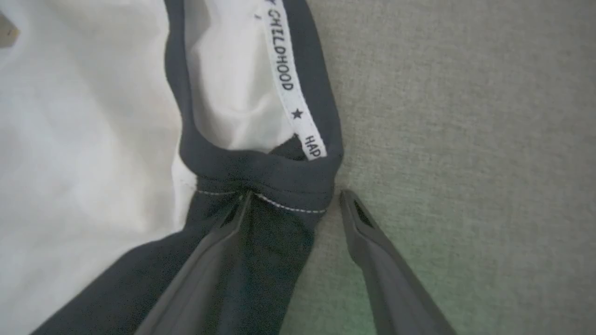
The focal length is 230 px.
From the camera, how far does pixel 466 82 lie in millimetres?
117

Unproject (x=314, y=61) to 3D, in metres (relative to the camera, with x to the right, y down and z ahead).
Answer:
(0.008, -0.048, 0.104)

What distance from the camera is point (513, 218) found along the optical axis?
0.102 metres

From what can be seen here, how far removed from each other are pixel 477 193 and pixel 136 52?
18.3 centimetres

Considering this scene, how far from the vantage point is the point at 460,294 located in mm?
97

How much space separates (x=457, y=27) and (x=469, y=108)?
0.168 ft

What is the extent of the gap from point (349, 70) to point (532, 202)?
10.8 centimetres

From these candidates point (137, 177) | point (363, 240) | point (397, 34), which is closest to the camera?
point (363, 240)

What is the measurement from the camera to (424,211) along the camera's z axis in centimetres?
10.4

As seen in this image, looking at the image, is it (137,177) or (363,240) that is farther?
(137,177)

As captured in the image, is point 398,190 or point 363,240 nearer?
point 363,240

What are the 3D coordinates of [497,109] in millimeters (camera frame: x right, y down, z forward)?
(103, -30, 113)

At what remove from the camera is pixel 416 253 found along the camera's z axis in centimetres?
10.1

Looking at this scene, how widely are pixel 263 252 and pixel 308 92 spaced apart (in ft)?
0.240

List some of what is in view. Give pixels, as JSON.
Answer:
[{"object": "black shoulder cloth", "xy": [260, 241]}]

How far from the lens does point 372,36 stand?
4.87 inches

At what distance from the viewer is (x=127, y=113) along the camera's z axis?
0.361 ft

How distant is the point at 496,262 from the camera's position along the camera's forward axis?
9.9 cm
